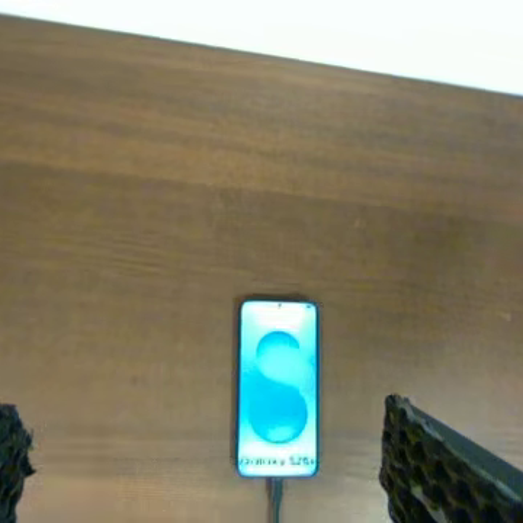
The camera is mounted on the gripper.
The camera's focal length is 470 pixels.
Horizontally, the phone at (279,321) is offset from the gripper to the right.
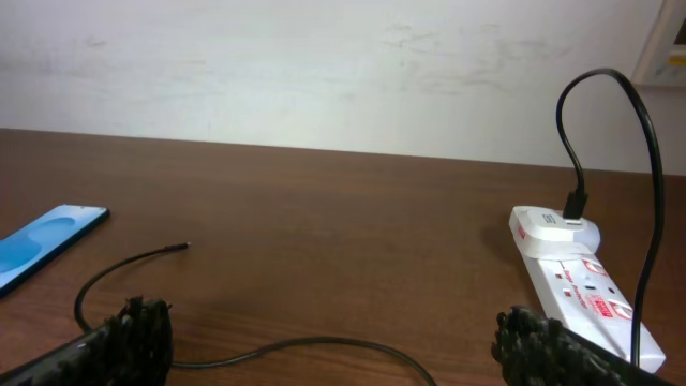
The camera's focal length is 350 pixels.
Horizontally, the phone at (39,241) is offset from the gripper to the left.
